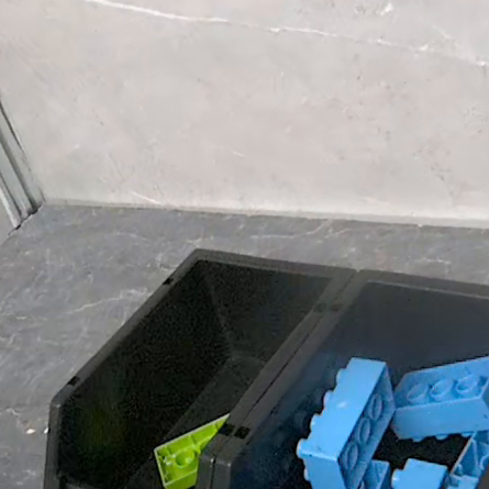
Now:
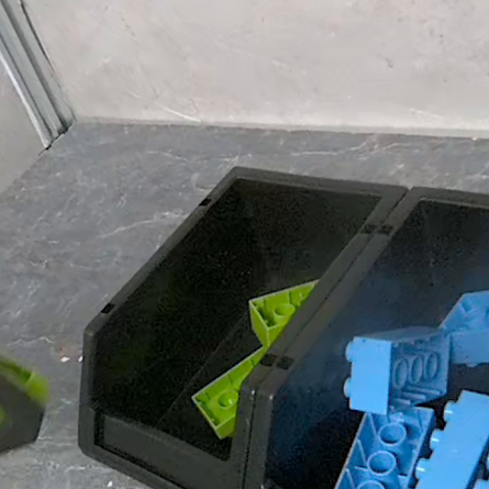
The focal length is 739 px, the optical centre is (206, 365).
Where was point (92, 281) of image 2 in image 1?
[59, 356]
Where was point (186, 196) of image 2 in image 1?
[150, 275]
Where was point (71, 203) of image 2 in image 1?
[39, 281]
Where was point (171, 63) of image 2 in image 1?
[138, 150]
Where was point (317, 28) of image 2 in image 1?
[274, 122]
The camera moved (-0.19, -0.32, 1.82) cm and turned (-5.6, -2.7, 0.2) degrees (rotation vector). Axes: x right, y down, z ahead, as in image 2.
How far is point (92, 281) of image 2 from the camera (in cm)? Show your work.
In image 1: (59, 356)
Lens distortion: small, but non-square pixels can throw off triangulation
Depth ≈ 58.3 cm
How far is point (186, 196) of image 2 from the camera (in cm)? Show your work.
In image 1: (150, 275)
Lens distortion: small, but non-square pixels can throw off triangulation
Depth ≈ 61.9 cm
